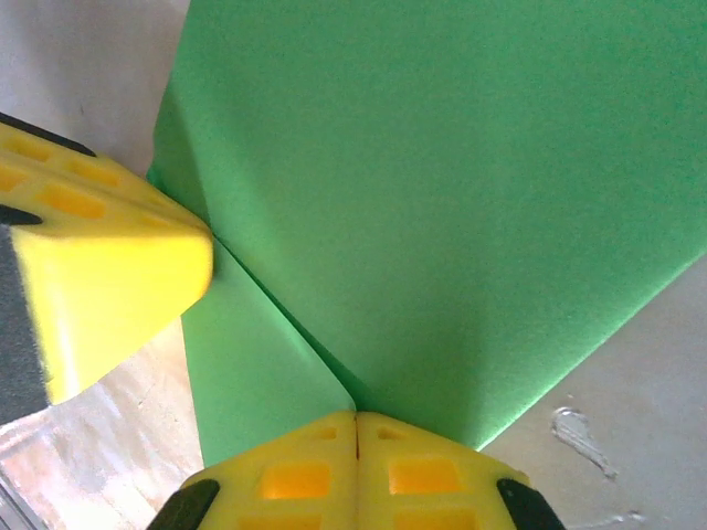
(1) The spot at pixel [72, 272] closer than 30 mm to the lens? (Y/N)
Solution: N
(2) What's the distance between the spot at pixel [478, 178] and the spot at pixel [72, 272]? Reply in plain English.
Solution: 67 mm or so.
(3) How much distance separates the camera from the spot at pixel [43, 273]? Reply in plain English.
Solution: Its depth is about 66 mm.
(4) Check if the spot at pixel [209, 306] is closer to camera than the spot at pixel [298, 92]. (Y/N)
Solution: N
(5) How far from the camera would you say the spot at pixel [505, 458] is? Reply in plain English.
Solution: Close to 78 mm.
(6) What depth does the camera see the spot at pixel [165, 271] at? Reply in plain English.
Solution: About 87 mm.
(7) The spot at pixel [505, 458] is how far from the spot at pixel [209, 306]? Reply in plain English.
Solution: The distance is about 75 mm.
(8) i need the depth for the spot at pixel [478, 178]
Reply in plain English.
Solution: 69 mm or so.
